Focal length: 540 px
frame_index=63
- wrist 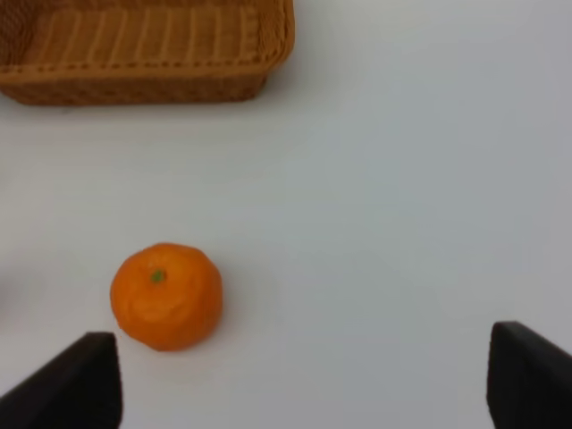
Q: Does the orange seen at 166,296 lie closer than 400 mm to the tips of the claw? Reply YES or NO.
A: YES
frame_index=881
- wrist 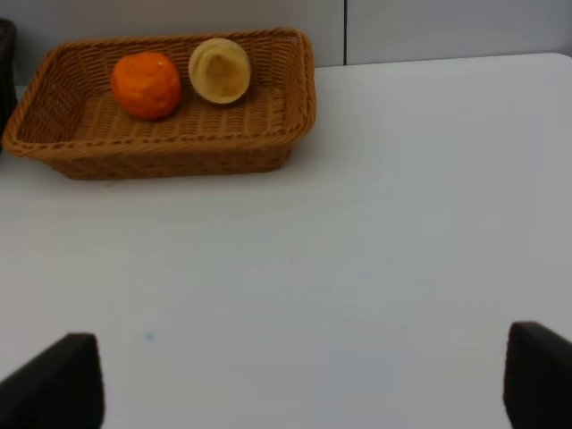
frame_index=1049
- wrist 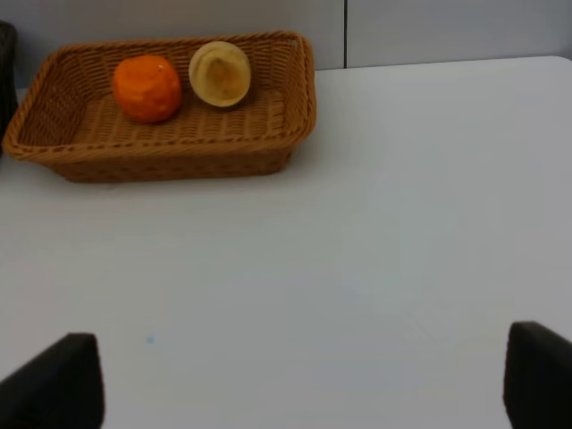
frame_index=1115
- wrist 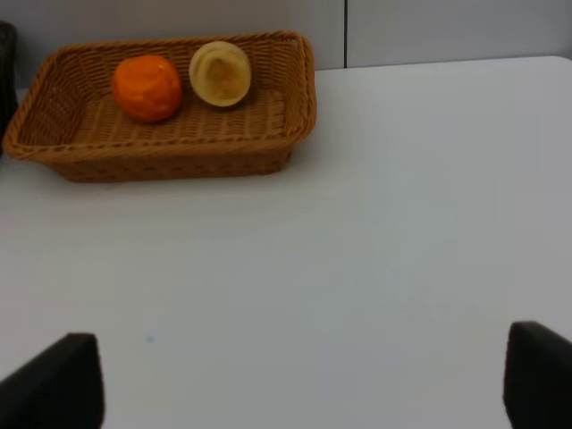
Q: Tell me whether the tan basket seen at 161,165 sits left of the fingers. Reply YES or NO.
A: YES
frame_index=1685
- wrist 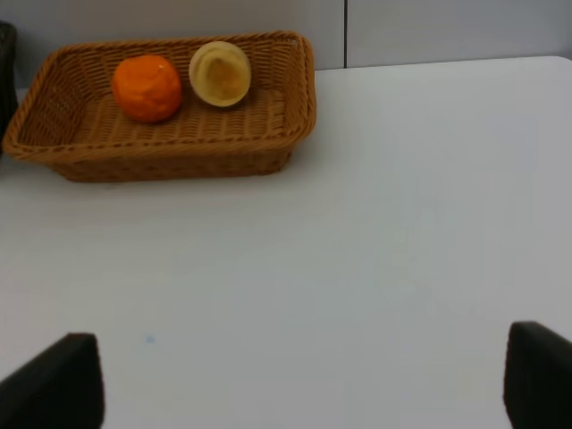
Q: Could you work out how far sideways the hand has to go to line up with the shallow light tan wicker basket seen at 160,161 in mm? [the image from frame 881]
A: left 124 mm
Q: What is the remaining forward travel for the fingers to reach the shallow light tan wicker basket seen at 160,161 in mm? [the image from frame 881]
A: 407 mm
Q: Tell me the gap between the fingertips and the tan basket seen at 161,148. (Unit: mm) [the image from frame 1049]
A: 383 mm
